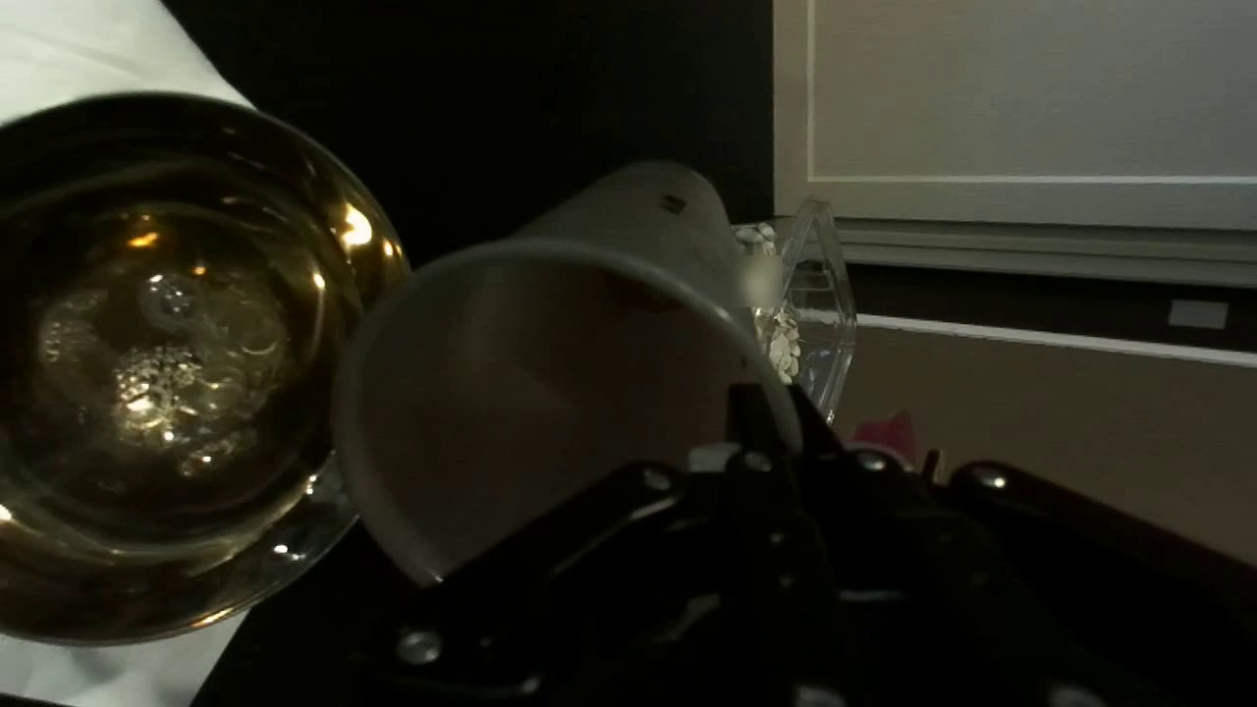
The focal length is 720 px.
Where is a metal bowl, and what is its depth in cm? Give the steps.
Pixel: (202, 256)
Endpoints: (204, 99), (204, 625)
Apparent span = 625 − 99 = 526 px
Real span ≈ 12.3 cm
Depth = focal length × real span ÷ apparent span = 720 × 12.3 ÷ 526 = 16.8 cm
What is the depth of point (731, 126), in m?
0.505
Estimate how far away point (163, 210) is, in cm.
17.3
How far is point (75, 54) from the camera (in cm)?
17.8
